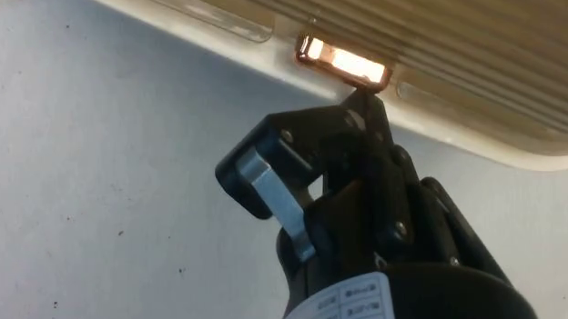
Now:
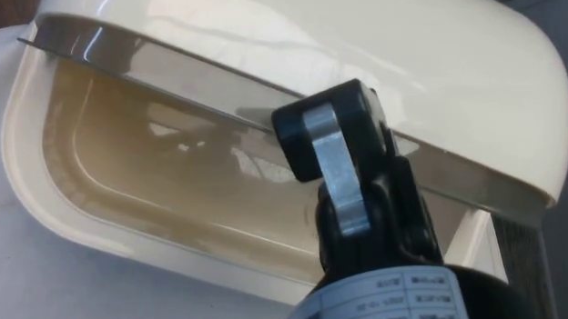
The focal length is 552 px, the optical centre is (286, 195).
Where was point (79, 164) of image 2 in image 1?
out of view
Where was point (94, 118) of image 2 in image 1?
out of view
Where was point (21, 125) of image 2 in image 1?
out of view
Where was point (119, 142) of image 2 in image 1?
out of view
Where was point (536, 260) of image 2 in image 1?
out of view
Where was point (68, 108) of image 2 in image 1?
out of view
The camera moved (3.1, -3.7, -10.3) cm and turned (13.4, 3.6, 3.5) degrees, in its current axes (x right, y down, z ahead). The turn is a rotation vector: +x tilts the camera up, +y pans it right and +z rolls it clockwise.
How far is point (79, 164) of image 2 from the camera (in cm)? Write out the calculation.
Same point in image 1: out of view, so can't triangulate
Depth ≈ 47.3 cm
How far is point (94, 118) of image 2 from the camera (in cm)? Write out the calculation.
Same point in image 1: out of view, so can't triangulate
Depth ≈ 47.3 cm
